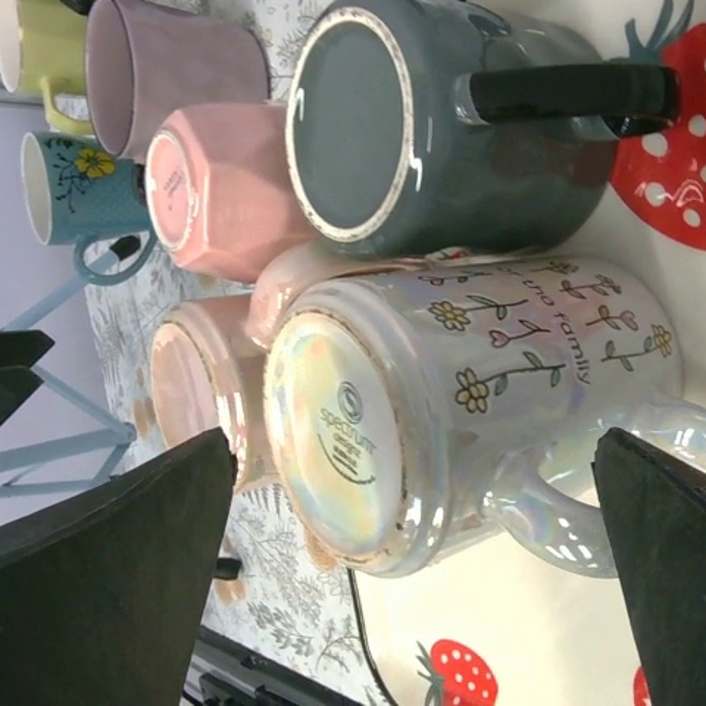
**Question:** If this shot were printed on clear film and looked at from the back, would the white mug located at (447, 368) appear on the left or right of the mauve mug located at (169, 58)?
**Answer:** left

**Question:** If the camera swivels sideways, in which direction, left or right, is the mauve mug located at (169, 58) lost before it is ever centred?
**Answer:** right

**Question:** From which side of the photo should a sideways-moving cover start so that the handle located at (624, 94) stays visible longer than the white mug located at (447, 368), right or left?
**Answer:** left

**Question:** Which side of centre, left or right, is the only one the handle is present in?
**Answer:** right

